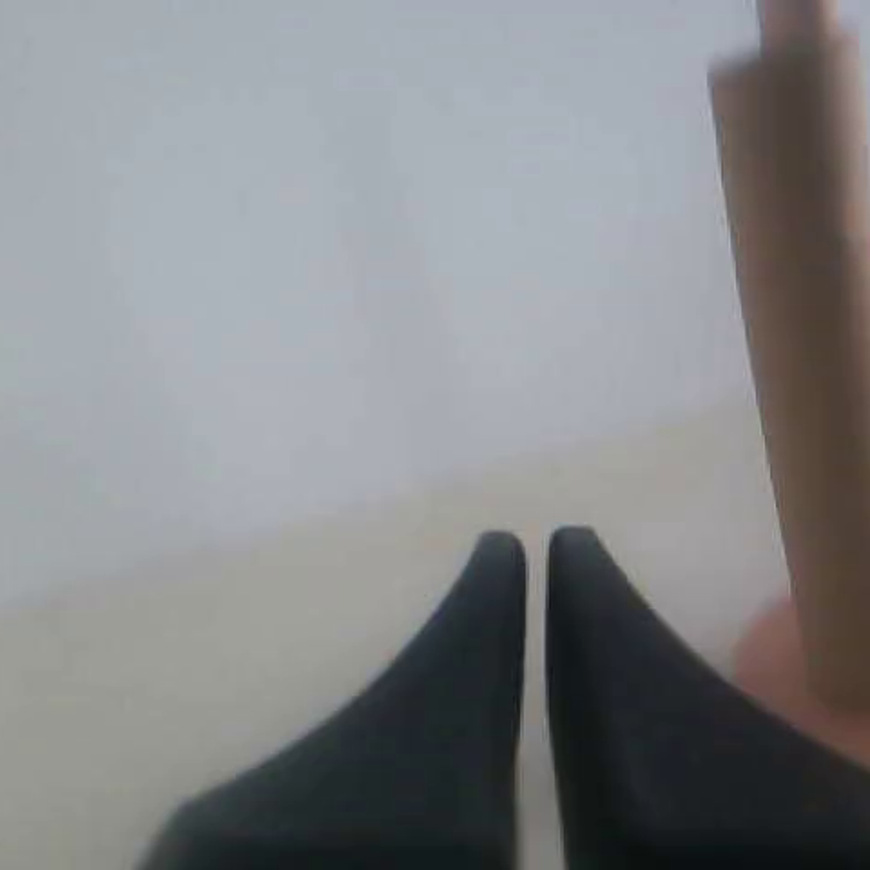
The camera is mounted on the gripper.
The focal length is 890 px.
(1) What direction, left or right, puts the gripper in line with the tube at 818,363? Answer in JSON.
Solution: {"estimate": "right"}
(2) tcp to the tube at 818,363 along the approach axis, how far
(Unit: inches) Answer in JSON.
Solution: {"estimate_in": 6.6}
